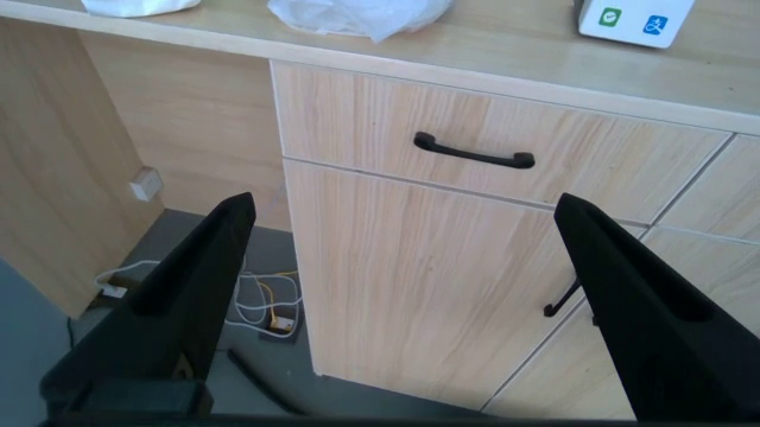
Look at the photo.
Operator: how long the cabinet drawer at (621, 160) is, in millimetres?
Robot: About 414 mm
